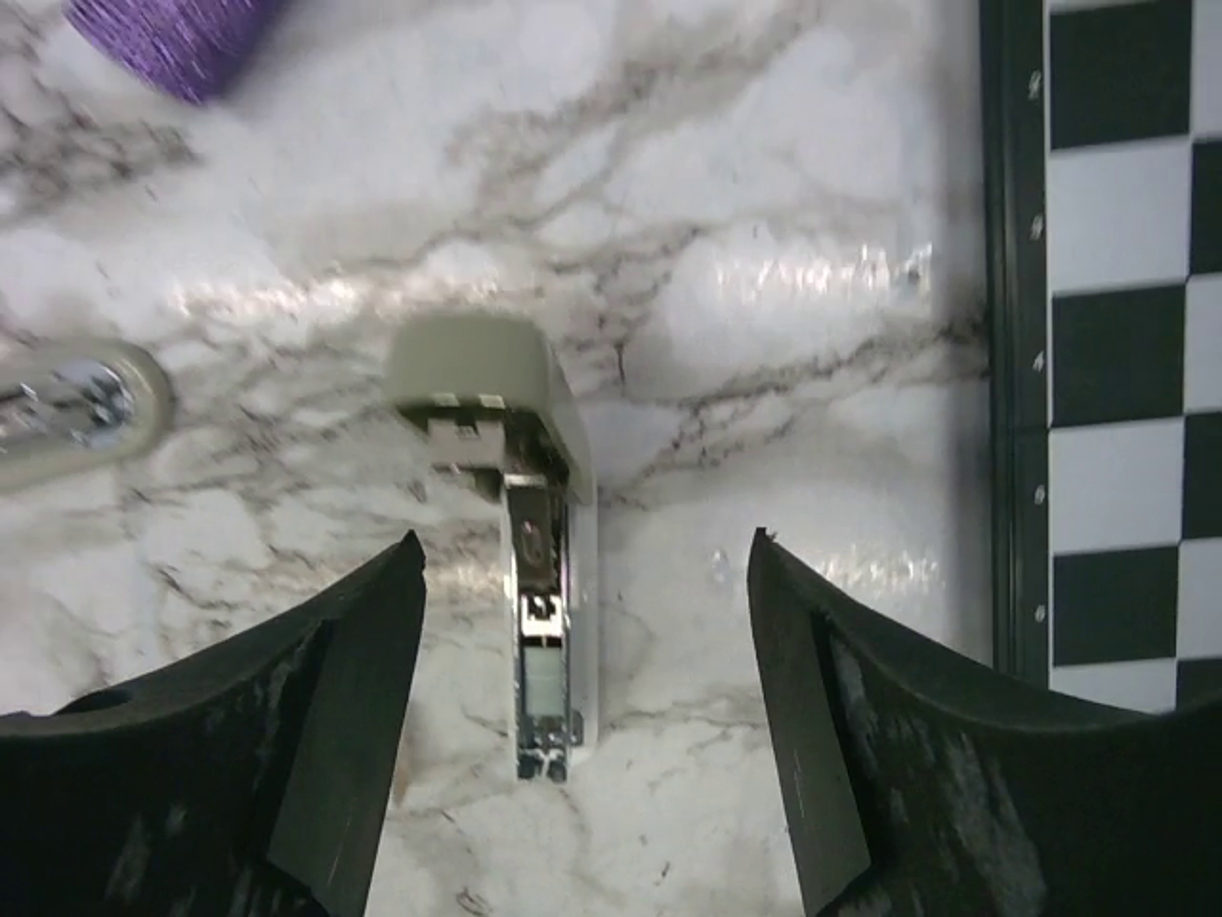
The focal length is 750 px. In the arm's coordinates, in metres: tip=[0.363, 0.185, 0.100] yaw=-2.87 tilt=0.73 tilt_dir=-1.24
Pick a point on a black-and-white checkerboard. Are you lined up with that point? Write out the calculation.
Black-and-white checkerboard: at (1135, 67)
Going straight down, the gripper lands at: (611, 484)
Error right in the picture: about 0.136 m
Error up in the picture: about 0.111 m
Picture right, in the arm's axes = (cos(yaw), sin(yaw)) = (cos(-2.87), sin(-2.87)) = (-0.963, -0.268)
Picture up, in the arm's axes = (-sin(yaw), cos(yaw)) = (0.268, -0.963)
Move = error right * picture right + error up * picture up = 0.136 * (-0.963, -0.268) + 0.111 * (0.268, -0.963) = (-0.101, -0.143) m
Target = tip + move = (0.363, 0.185) + (-0.101, -0.143) = (0.262, 0.042) m
Length of the move = sqrt((-0.101)^2 + (-0.143)^2) = 0.175 m
Lined up (within 0.02 m)? 0.175 >= 0.02, so no
